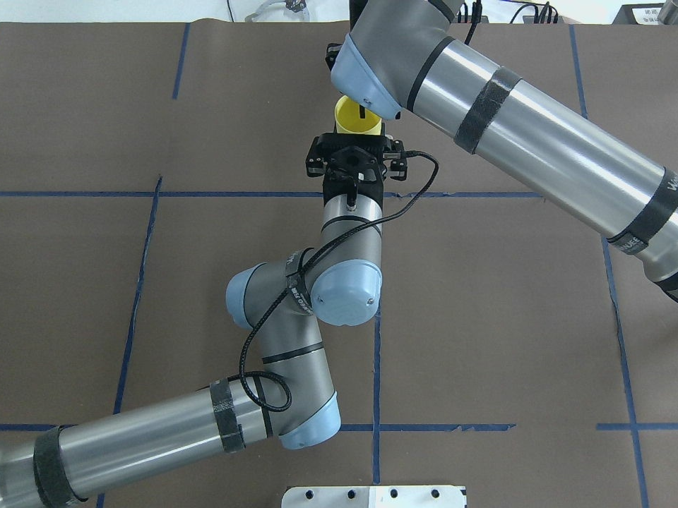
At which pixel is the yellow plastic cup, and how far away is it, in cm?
(349, 121), 73.9 cm
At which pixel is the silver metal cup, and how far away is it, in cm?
(672, 12), 107.7 cm
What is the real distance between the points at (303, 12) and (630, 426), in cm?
110.0
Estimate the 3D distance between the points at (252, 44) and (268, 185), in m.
0.339
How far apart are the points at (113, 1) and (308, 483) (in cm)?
119.8
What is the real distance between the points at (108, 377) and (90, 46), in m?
0.688
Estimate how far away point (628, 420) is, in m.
0.764
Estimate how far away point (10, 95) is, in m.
0.973
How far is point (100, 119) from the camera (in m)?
0.948
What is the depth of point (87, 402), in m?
0.763
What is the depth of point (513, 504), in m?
0.721
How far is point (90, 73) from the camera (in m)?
0.986
